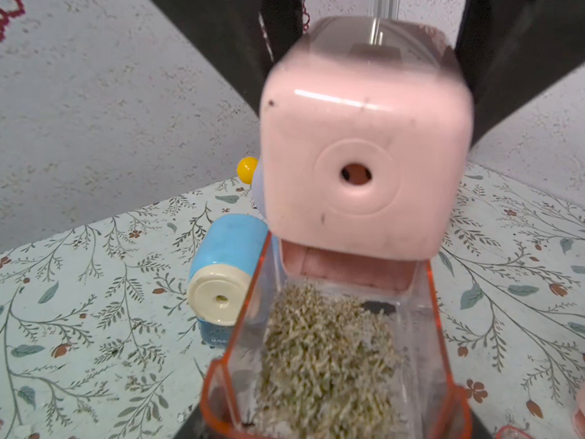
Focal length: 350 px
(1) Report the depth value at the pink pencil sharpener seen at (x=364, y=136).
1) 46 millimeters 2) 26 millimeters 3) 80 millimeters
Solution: 3
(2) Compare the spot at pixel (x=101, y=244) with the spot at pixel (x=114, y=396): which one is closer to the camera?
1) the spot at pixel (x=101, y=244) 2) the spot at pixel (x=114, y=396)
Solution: 2
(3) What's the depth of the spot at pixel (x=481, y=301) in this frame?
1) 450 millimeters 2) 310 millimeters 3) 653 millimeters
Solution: 2
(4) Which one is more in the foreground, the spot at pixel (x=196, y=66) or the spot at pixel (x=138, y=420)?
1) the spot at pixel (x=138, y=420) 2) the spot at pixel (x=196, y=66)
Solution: 1
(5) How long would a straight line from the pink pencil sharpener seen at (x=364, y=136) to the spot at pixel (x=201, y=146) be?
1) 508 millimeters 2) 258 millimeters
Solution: 1
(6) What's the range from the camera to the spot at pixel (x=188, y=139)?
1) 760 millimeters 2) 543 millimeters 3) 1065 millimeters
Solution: 2
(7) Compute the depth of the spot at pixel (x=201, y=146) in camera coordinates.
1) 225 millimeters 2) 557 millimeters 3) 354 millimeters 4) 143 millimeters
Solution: 2
